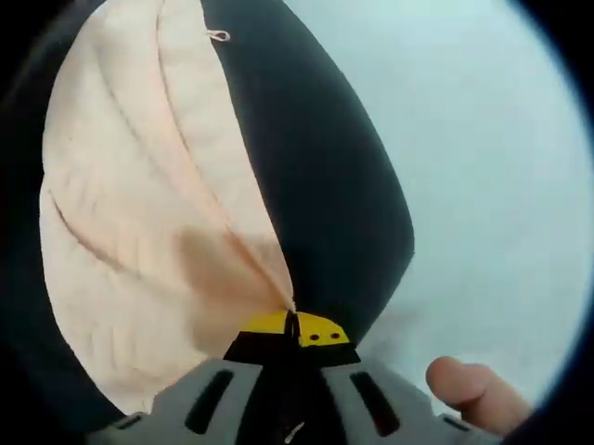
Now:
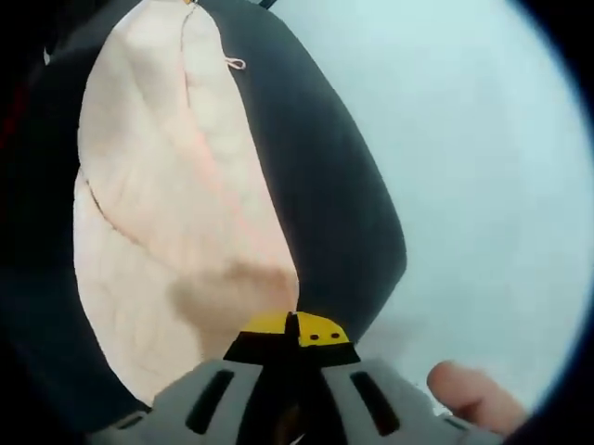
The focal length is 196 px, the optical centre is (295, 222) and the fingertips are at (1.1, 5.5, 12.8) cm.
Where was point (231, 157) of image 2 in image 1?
[209, 140]
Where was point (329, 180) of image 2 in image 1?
[331, 164]
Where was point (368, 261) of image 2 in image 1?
[373, 254]
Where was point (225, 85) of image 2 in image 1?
[204, 59]
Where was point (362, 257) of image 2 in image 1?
[366, 250]
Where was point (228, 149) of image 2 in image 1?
[207, 131]
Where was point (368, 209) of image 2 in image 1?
[374, 196]
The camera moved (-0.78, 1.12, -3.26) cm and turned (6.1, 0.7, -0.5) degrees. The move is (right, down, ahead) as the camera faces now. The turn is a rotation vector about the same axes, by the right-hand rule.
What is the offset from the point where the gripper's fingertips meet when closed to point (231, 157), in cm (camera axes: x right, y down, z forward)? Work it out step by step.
Match in image 1: (209, 140)
Lens distortion: too large to triangulate
Depth ≈ 16.7 cm
Right of the camera ≈ -5.9 cm
Down from the camera ≈ -6.0 cm
From the fingertips = (right, down, depth) - fingertips = (-5.9, -6.0, 16.7) - (1.1, 5.5, 12.8) = (-7.0, -11.5, 3.9) cm
If I closed now, would that point be between the fingertips? no
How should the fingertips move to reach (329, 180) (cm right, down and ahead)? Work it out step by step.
Match in image 1: (331, 164)
Lens distortion: small
With the camera's turn undone = (331, 164) rotated by (-6.1, -0.7, 0.5) degrees = (328, 186)
Shift in y = 186 - 180 = 6 px, too small to triangulate
Depth ≈ 26.9 cm
Right of the camera ≈ 4.8 cm
Down from the camera ≈ -5.9 cm
From the fingertips = (right, down, depth) - fingertips = (4.8, -5.9, 26.9) - (1.1, 5.5, 12.8) = (3.7, -11.4, 14.1) cm
If I closed now, would that point be between the fingertips? no
